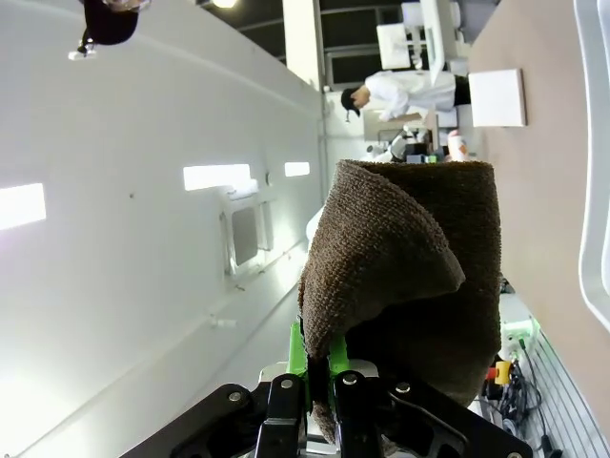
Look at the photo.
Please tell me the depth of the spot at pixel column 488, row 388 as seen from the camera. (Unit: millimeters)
941 millimeters.
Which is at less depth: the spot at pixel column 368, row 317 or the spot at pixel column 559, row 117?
The spot at pixel column 368, row 317.
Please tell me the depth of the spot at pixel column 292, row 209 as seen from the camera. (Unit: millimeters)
4558 millimeters.
